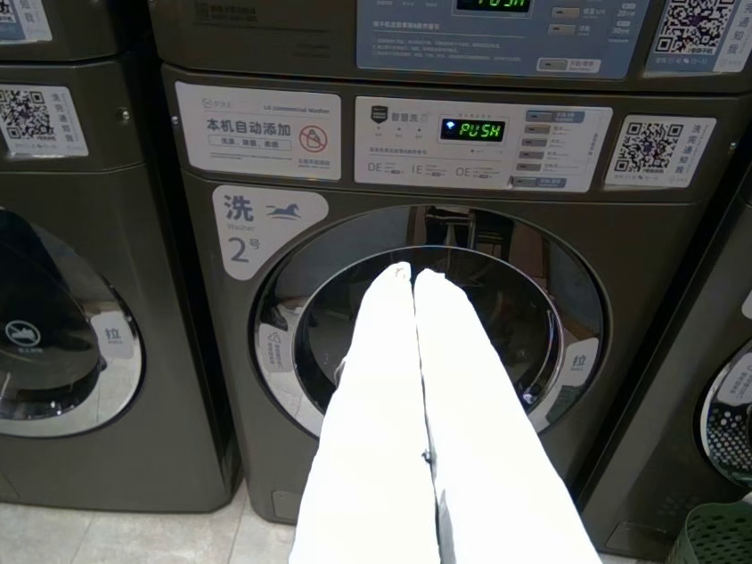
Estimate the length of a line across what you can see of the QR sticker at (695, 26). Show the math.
True size: about 6.6 cm
Opposite edges: (660, 25), (726, 27)
Size in the image = sqrt((726 - 660)^2 + (27 - 25)^2) = 66 px
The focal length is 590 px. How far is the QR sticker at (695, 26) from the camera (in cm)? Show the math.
Depth = focal length * true size / size in the image = 590 * 6.6 / 66 = 59.0 cm
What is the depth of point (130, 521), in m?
1.320
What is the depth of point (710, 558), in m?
1.130
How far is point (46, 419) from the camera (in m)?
1.079
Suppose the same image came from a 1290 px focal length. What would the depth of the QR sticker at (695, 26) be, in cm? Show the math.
Depth = focal length * true size / size in the image = 1290 * 6.6 / 66 = 129.0 cm
